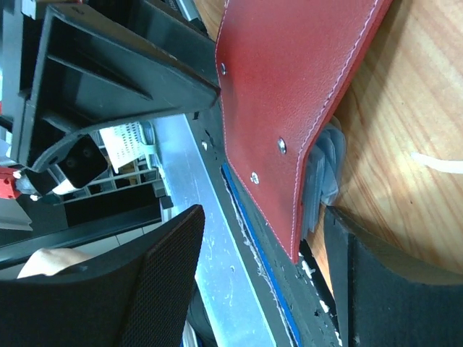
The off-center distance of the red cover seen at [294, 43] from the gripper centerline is 1.2cm right.
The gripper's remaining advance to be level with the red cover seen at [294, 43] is 3.3cm.
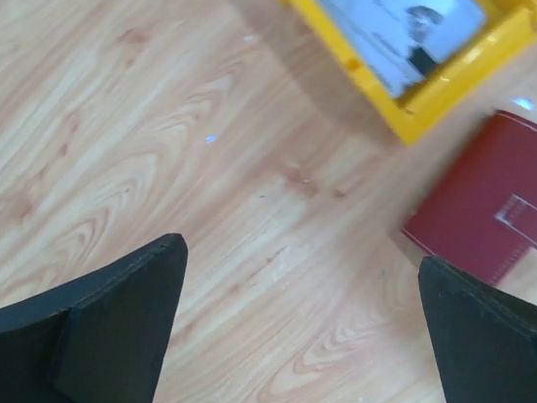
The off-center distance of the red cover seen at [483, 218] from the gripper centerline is 11.3cm right.
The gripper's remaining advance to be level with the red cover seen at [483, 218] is 8.1cm.
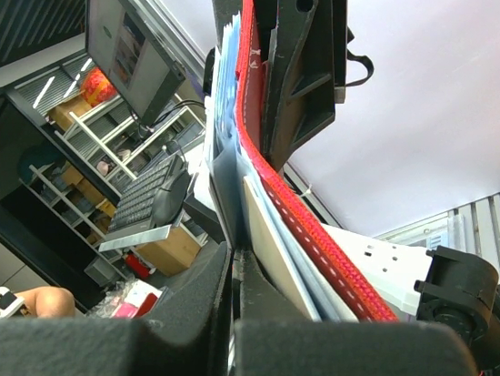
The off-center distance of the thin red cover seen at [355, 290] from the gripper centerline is 3.1cm right.
